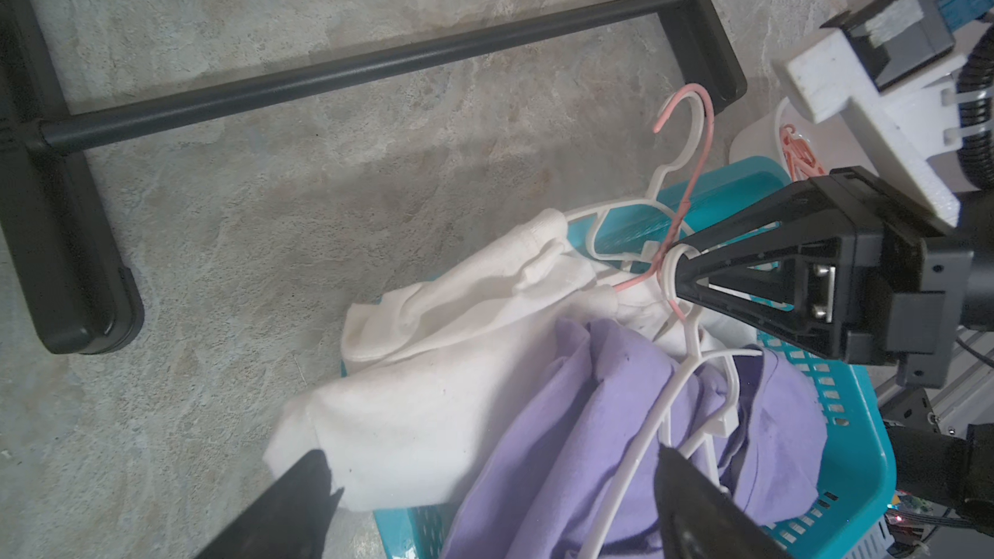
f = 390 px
> how much do we shift the wrist sideways to center the fingers on the cream garment at (447,353)
Use centimeters.
2.2cm to the left
> Advance the TCP 5cm along its approach direction: would it remain short of the cream garment at (447,353)?
yes
> Approach-axis distance from fingertips to the teal basket at (824,538), please. Use centimeters.
approximately 8.8cm
